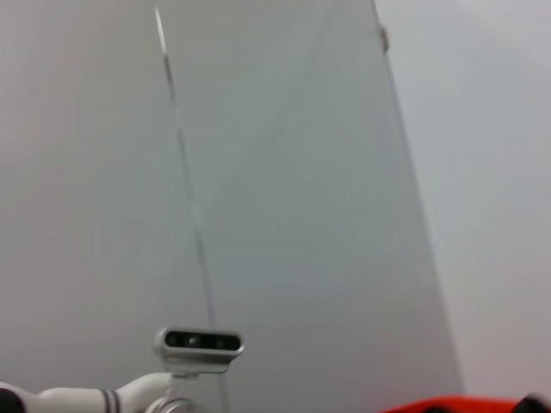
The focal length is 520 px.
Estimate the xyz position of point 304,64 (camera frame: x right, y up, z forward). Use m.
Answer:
(0.041, 0.254, 0.918)

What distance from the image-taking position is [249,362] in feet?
2.607

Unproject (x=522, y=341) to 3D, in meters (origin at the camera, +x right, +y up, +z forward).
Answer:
(0.350, -0.193, 0.764)

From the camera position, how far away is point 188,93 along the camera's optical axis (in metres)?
0.857

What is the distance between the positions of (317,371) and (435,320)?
22.2 centimetres

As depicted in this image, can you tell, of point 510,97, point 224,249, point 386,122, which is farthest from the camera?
point 386,122

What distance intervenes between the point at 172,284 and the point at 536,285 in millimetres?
521

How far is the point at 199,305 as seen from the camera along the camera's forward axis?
0.794 metres

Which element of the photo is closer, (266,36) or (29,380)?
(29,380)

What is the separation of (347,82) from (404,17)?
14.6 centimetres

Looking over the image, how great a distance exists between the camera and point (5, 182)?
0.766m

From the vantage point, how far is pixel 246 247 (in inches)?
32.60

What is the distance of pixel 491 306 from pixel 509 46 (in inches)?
15.33

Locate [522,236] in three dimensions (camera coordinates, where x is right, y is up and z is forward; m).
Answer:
(0.338, -0.039, 0.738)

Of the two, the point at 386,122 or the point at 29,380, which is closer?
the point at 29,380

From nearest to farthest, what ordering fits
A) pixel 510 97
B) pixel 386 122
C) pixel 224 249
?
pixel 510 97 < pixel 224 249 < pixel 386 122

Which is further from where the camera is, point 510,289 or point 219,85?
point 219,85

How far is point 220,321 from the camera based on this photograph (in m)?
0.797

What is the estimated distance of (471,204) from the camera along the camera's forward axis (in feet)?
2.715

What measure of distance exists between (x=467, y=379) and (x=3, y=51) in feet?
2.979

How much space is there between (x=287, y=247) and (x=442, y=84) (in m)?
0.364

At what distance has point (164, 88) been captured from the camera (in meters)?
0.850

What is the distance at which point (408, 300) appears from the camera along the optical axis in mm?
876
